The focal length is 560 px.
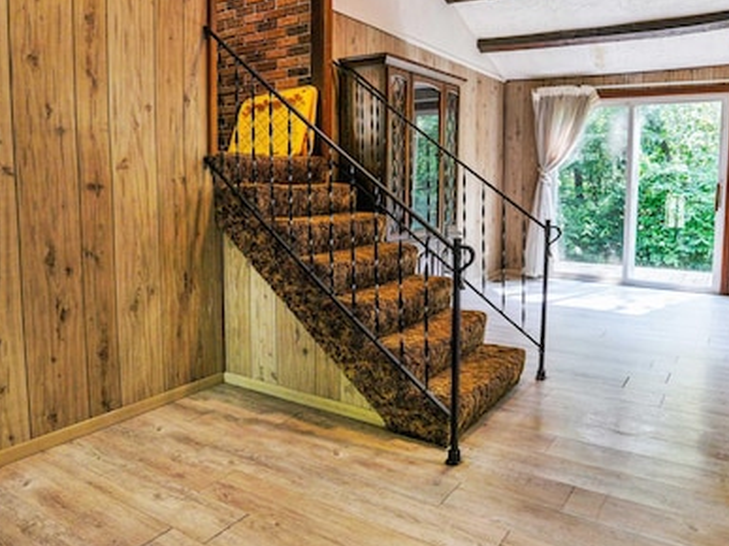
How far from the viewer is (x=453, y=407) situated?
242 cm

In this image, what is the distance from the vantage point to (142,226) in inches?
113

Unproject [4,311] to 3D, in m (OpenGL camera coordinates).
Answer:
(-1.48, -0.15, -2.43)

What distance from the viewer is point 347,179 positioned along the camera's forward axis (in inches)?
157

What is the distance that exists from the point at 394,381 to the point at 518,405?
2.62ft

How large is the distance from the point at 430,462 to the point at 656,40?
505cm

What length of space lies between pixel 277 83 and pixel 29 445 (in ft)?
8.94

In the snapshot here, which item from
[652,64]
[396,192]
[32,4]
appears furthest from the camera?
[652,64]

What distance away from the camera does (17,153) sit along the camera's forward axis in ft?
7.83

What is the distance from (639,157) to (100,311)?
574cm

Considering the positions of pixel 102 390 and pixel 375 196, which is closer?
pixel 102 390

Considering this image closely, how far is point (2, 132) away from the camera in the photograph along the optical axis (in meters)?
2.33

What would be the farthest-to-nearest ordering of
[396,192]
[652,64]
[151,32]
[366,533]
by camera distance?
[652,64], [396,192], [151,32], [366,533]

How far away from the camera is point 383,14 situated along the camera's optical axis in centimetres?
445

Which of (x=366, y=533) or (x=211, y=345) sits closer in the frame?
(x=366, y=533)

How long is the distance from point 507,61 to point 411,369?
4.95m

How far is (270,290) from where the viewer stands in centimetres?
312

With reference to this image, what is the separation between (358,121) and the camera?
3.88 meters

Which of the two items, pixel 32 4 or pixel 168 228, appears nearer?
pixel 32 4

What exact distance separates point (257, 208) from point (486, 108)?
4.22 m

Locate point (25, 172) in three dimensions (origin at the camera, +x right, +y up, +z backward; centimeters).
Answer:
(-142, 43, -242)

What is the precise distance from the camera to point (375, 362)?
2.65 metres

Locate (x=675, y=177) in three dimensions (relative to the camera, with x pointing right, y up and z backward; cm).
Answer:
(347, 106, -599)
